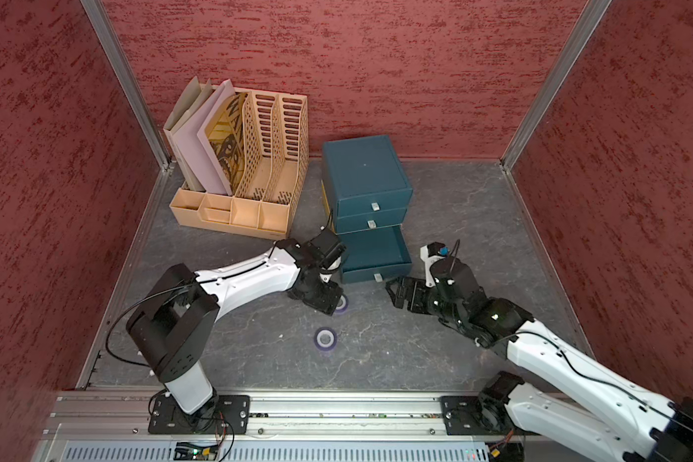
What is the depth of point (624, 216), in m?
0.799
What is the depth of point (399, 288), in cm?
73.3
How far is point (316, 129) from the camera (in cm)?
117.5
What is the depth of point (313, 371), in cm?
81.6
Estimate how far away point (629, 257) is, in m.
0.787
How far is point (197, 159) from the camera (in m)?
0.958
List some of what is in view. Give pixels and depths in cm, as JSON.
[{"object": "purple tape roll", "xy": [325, 338], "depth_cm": 85.7}, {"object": "grey-beige folder", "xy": [196, 92], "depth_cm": 96.8}, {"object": "aluminium front rail", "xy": [286, 430], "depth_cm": 74.8}, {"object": "beige plastic desk organizer", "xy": [278, 134], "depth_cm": 112.0}, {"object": "yellow patterned book", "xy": [225, 134], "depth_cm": 98.7}]
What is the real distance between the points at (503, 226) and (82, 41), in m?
1.218
